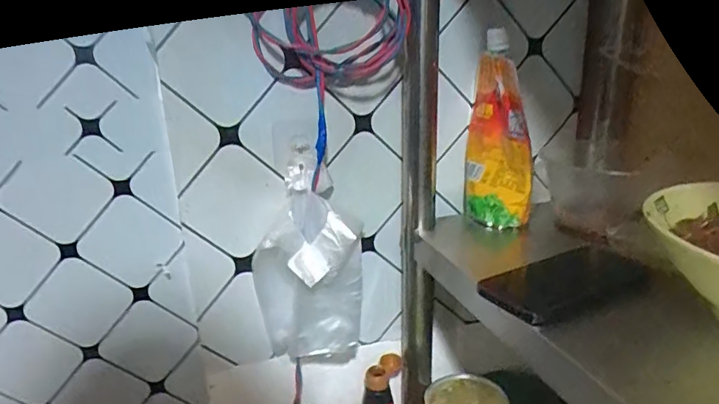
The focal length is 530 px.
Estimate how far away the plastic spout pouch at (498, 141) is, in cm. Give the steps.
Opposite edges: (498, 27), (498, 229)
True size ≈ 23.0 cm
Apparent size = 229 − 27 = 202 px
Depth = focal length × true size ÷ apparent size = 530 × 23.0 ÷ 202 = 60.3 cm
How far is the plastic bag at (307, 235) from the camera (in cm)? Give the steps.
Opposite edges: (301, 136), (311, 357)
True size ≈ 25.0 cm
Apparent size = √((311 − 301)² + (357 − 136)²) = 221 px
Depth = focal length × true size ÷ apparent size = 530 × 25.0 ÷ 221 = 60.0 cm
